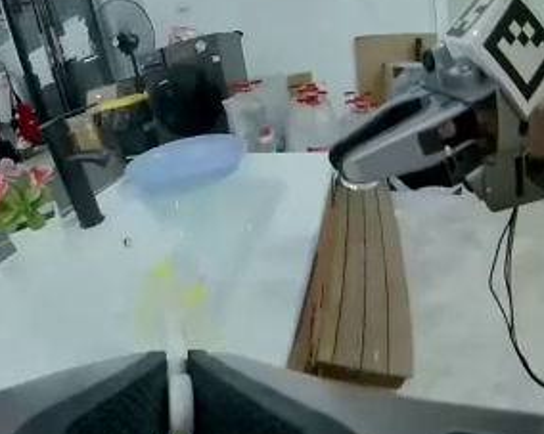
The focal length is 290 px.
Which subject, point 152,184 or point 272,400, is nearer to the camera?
point 272,400

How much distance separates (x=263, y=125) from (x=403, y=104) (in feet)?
5.151

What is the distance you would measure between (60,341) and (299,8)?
2.487m

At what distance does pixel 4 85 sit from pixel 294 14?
395.5cm

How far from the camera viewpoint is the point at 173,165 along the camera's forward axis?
1.942 feet

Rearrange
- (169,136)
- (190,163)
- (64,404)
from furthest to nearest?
1. (169,136)
2. (190,163)
3. (64,404)

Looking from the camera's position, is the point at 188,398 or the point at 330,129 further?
the point at 330,129

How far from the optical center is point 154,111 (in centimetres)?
195.3

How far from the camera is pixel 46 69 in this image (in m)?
2.818

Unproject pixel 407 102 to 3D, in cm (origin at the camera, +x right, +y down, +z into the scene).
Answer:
(12.7, -10.1, 25.9)

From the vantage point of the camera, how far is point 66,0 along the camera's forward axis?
2337mm

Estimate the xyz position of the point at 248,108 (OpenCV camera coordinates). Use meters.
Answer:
(-0.119, -0.653, 1.685)

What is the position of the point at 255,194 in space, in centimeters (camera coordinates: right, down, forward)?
(-2.5, -3.7, 47.2)

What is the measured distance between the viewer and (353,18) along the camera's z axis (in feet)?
6.456

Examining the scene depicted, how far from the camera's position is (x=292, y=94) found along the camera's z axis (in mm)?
1774

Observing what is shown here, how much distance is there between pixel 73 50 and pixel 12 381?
12.976 feet

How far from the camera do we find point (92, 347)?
0.222 metres

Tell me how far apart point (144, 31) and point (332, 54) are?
1689 mm

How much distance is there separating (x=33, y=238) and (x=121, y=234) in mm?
134

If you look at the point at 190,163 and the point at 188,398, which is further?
the point at 190,163

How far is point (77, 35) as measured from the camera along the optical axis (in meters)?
2.540

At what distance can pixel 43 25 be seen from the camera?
2484 millimetres

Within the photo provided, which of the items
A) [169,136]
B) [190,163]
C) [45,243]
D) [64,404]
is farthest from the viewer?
[169,136]
